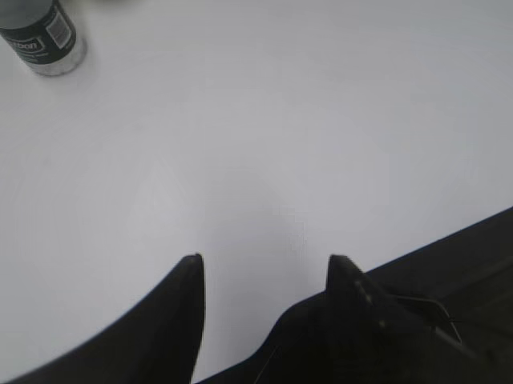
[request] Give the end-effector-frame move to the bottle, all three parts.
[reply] 0.183 meters left, then 0.075 meters up, then 0.244 meters forward
